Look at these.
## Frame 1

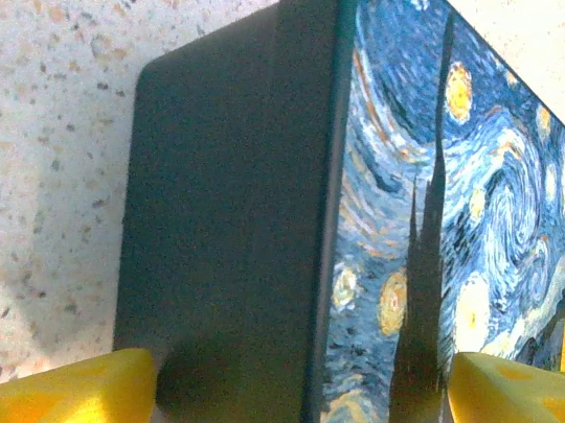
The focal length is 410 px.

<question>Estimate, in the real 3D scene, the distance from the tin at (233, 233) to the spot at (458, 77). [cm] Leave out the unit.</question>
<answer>5.6</answer>
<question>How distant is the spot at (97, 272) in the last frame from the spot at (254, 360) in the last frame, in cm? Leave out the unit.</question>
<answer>6.4</answer>
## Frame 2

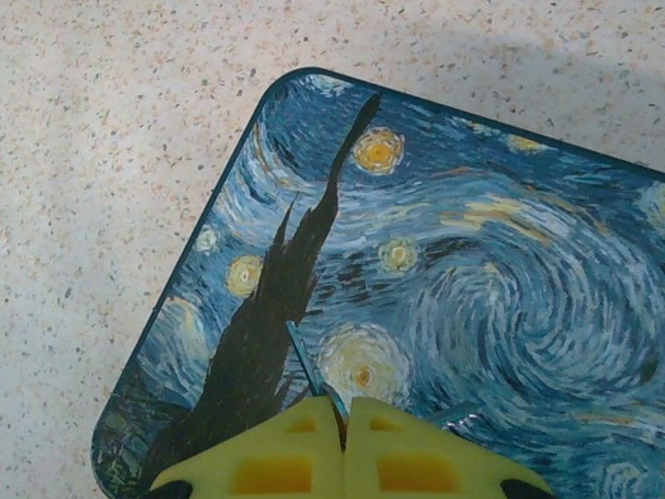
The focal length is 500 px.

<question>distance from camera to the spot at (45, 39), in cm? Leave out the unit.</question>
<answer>29.4</answer>
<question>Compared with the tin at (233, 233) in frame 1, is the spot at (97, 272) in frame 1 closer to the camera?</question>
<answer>nope</answer>
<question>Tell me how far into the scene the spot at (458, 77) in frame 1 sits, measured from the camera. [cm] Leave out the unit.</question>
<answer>8.3</answer>
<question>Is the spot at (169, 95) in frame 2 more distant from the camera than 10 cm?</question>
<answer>yep</answer>
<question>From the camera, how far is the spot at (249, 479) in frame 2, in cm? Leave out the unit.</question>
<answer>7.2</answer>
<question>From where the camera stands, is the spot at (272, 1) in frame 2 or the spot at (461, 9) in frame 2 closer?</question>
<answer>spot at (461, 9) in frame 2</answer>
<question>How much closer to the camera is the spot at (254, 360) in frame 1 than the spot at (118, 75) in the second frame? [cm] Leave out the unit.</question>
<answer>20.3</answer>
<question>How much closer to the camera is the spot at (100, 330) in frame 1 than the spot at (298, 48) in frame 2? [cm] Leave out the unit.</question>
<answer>12.2</answer>
